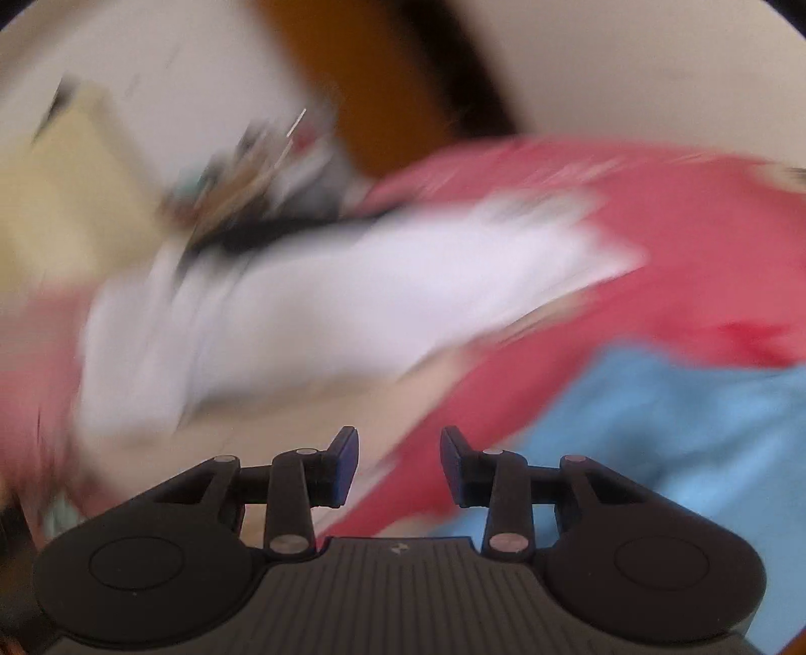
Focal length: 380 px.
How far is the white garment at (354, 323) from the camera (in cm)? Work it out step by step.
Real size ≈ 13.5 cm
Edge pixels: (331, 229), (367, 376)
Size in pixels = √((367 − 331)² + (376 − 229)²) = 151 px
Depth = focal length × real size ÷ size in pixels = 380 × 13.5 ÷ 151 = 34.0 cm
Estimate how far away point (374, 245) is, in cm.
31.9
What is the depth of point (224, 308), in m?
0.322
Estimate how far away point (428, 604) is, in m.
0.043
